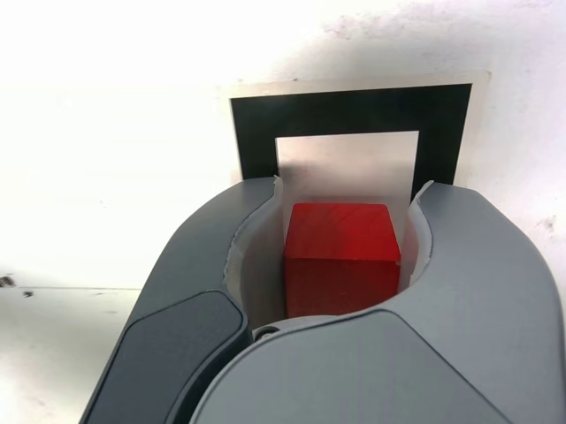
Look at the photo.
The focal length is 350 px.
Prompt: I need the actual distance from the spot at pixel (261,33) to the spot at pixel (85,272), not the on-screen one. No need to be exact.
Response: I'd say 171mm.

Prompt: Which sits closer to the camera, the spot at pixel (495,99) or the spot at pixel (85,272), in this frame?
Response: The spot at pixel (495,99) is closer to the camera.

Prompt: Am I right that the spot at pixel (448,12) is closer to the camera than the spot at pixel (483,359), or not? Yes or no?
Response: No

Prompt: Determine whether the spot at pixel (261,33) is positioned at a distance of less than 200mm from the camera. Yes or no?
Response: Yes

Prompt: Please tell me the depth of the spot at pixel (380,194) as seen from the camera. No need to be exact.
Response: It's roughly 163mm from the lens.

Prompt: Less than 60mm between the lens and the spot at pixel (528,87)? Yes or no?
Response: No

